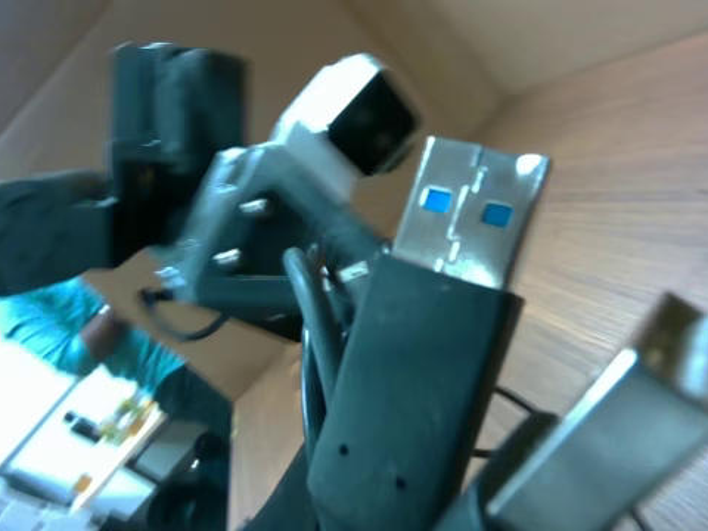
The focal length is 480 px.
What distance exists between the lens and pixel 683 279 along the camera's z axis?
1.038 ft

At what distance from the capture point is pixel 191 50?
245mm

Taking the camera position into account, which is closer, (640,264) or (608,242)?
(640,264)

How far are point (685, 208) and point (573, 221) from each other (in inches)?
4.32

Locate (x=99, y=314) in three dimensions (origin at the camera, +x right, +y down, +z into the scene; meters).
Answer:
(-0.751, 0.146, 1.429)

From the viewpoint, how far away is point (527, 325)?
1.341 feet

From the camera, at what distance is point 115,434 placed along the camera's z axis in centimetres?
210.7

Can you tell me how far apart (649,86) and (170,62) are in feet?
1.686

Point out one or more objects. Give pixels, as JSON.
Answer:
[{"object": "USB plug", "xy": [469, 192]}]

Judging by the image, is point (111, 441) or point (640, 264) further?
point (111, 441)

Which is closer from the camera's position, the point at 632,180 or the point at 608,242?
the point at 608,242

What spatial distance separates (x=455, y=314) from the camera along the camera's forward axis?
0.082 metres

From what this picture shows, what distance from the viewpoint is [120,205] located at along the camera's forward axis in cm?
25.6

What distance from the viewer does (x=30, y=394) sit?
232.2cm

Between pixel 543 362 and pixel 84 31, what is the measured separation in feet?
2.809

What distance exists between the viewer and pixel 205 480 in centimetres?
215.3

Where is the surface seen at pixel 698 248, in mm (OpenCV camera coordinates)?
(240, -12, 323)

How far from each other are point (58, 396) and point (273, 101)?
2.188 metres
